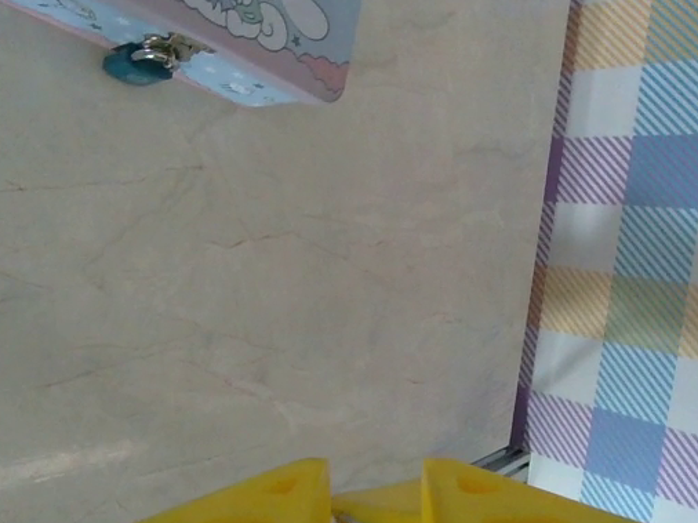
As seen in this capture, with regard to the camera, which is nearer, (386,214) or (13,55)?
(13,55)

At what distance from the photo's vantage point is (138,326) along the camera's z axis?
311 mm

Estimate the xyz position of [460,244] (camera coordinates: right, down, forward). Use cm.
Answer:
(11.3, -1.7, 54.6)

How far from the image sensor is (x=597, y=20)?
709 mm

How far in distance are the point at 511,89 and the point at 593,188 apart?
0.212 m

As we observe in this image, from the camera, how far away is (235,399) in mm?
366

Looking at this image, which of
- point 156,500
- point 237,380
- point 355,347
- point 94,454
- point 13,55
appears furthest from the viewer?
point 355,347

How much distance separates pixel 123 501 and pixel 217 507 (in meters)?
0.290

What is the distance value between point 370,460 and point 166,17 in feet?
1.277

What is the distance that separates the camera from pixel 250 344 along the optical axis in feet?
1.216

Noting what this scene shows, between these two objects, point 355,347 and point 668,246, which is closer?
point 355,347

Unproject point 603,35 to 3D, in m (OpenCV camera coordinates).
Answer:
(0.335, -0.297, 0.704)

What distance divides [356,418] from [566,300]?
1.311ft

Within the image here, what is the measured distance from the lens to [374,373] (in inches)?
18.52

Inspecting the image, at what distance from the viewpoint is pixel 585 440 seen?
699mm

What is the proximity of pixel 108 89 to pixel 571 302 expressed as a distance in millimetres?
624

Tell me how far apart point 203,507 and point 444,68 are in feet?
1.577

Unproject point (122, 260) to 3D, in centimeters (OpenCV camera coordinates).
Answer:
(-12.4, -0.1, 30.1)

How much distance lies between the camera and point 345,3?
0.295 metres

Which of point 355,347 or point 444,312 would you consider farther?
point 444,312

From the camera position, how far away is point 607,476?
2.224 ft

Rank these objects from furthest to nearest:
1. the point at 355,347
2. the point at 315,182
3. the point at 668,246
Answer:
the point at 668,246 > the point at 355,347 > the point at 315,182

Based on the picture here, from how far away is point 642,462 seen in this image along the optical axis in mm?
651
